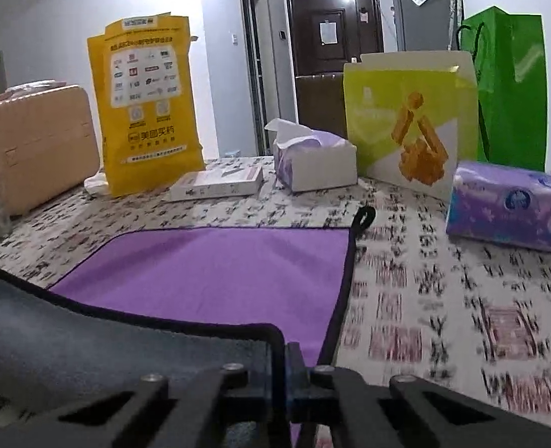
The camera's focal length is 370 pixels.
Which lies at the greater depth: pixel <265, 46> or the flat box at <218, 183>?
For pixel <265, 46> versus the flat box at <218, 183>, the deeper object is pixel <265, 46>.
Which lies at the greater depth: pixel <114, 49> or pixel <486, 126>?
For pixel <114, 49> versus pixel <486, 126>, the deeper object is pixel <114, 49>.
Which lies at the greater depth: pixel <41, 316> or pixel <78, 387>?
For pixel <41, 316> versus pixel <78, 387>, the deeper object is pixel <41, 316>.
Which lies at the greater depth: pixel <401, 61> or pixel <27, 339>?
For pixel <401, 61> versus pixel <27, 339>, the deeper object is pixel <401, 61>.
How far is the flat box at <218, 183> away from pixel <401, 61>?
The distance from the flat box at <218, 183> to pixel <401, 61> is 31.6cm.
